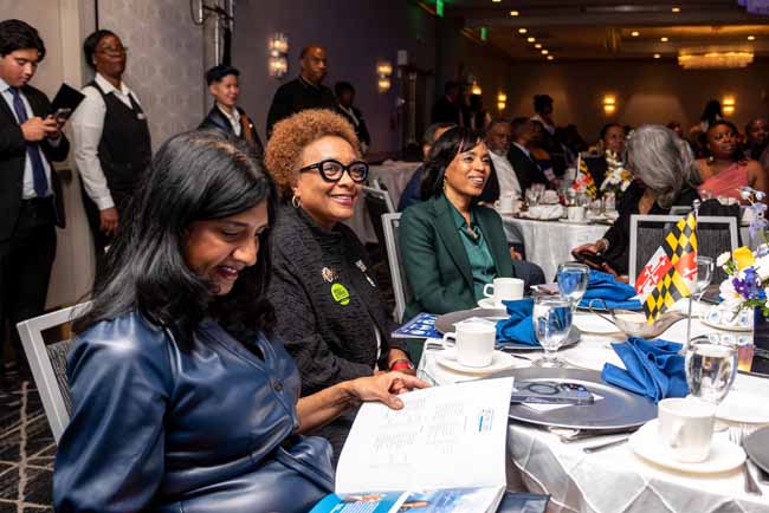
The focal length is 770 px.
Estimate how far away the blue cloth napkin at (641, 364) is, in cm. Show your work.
Edges: (601, 370), (685, 370)
Physical span ≈ 16.2 cm
Span in the image = 685 − 601 = 84 px
Distance from the camera = focal length × physical span / span in the image = 770 × 16.2 / 84 = 148.5 cm
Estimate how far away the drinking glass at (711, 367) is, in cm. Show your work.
Edges: (708, 337), (708, 403)
Physical span ≈ 10.3 cm
Span in the image = 403 − 337 = 66 px
Distance from the camera = focal length × physical span / span in the image = 770 × 10.3 / 66 = 120.2 cm
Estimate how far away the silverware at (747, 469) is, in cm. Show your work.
Edges: (732, 426), (757, 495)
Physical span ≈ 11.1 cm
Span in the image = √((757 − 732)² + (495 − 426)²) = 73 px
Distance from the camera = focal length × physical span / span in the image = 770 × 11.1 / 73 = 117.1 cm
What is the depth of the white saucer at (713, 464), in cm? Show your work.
Edges: (630, 436), (745, 462)
Physical span ≈ 17.7 cm
Span in the image = √((745 − 630)² + (462 − 436)²) = 118 px
Distance from the camera = focal length × physical span / span in the image = 770 × 17.7 / 118 = 115.5 cm
